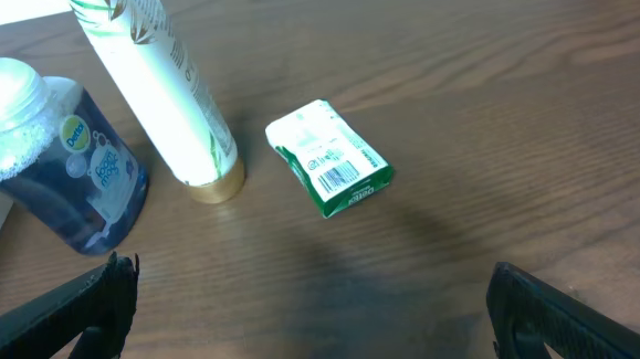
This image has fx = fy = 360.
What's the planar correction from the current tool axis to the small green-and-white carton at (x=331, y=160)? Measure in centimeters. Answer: right: 1.3 centimeters, down: 3.1 centimeters
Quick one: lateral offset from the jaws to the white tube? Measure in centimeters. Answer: left: 8.0 centimeters
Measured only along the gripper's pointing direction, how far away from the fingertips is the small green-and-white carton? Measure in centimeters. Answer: 14.8 centimeters
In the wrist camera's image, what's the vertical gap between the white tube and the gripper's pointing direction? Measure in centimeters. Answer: up: 2.8 centimeters
